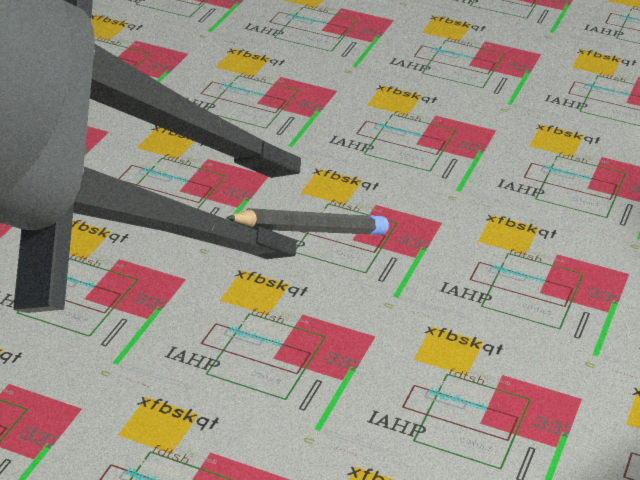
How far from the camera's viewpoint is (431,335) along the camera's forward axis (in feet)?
5.89

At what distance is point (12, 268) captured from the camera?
1871mm

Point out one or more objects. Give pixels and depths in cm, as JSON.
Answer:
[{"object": "pencil", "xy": [311, 221], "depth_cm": 47.3}]

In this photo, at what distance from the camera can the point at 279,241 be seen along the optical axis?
1.479 feet

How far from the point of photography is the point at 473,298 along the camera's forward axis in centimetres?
186.0

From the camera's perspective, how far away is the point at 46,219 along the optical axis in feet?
1.20

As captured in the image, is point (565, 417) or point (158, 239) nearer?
point (565, 417)

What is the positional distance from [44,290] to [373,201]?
5.499ft

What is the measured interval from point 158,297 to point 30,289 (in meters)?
1.47

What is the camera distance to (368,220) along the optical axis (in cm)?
50.4

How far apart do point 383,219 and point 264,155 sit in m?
0.08

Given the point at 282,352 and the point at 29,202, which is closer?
the point at 29,202

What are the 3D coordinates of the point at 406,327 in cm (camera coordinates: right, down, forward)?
(11.5, 11.6, 180.6)

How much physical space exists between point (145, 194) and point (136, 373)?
52.71 inches

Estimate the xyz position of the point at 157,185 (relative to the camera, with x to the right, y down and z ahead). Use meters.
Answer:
(-0.244, -0.082, 2.042)

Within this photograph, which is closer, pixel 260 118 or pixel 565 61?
pixel 260 118

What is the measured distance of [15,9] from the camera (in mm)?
325

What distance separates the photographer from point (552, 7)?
2556mm
